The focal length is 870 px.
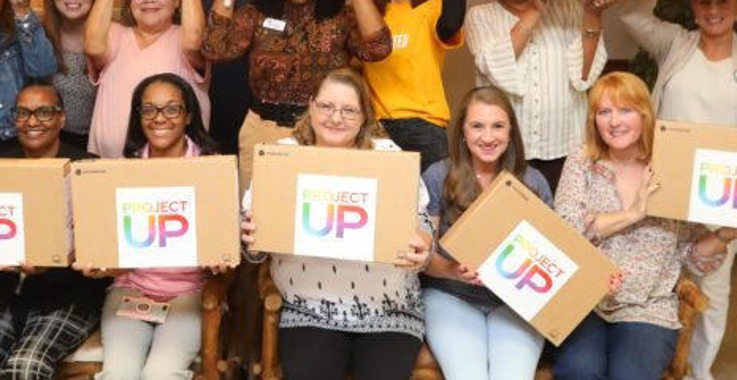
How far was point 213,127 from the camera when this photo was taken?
306cm

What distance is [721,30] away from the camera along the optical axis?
2.76m

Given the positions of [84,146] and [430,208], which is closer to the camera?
[430,208]

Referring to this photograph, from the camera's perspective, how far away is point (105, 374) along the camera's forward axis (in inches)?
85.6

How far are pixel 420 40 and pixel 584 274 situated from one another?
980 mm

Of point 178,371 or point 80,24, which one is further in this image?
point 80,24

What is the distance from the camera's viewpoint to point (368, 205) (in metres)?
2.11

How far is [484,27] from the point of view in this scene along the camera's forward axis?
9.41 ft

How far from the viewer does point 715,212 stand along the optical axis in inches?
89.4

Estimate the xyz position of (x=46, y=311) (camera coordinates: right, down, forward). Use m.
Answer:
(-0.90, 0.34, 2.37)

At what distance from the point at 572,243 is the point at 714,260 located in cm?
52

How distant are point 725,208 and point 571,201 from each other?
37cm

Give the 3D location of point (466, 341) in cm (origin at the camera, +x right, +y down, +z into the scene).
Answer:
(26, 40, 236)

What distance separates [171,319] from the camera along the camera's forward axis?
236 cm

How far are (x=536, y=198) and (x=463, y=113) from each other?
38cm

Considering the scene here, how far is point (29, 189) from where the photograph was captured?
2.06m

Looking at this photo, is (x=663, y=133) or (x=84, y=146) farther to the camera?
(x=84, y=146)

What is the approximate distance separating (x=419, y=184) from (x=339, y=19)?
2.67 feet

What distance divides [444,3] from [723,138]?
90 centimetres

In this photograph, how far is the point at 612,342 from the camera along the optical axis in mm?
2401

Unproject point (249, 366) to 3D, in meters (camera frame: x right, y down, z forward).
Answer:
(-0.35, 0.52, 2.53)
